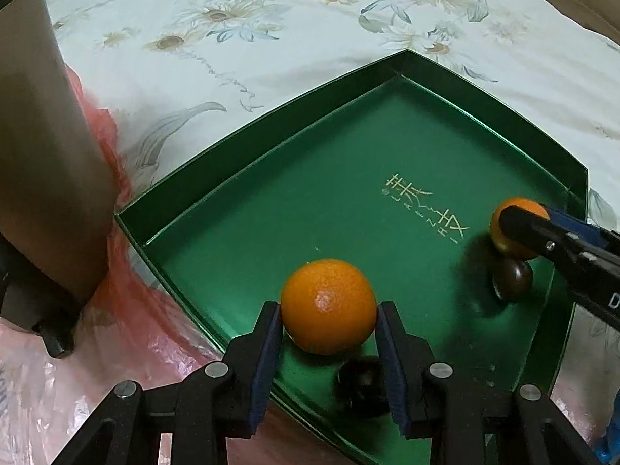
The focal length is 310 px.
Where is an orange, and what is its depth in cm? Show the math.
Pixel: (328, 304)
Edge pixels: (314, 261), (341, 351)
Apparent size = √((341 − 314)² + (351 − 261)²) = 94 px
Actual size ≈ 3.5 cm
Distance from the camera = focal length × actual size / apparent size = 310 × 3.5 / 94 = 11.5 cm
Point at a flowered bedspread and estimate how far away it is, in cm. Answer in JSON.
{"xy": [193, 38], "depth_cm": 27.5}
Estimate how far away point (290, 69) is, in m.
0.257
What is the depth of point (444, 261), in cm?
17.5
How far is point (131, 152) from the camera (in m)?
0.188
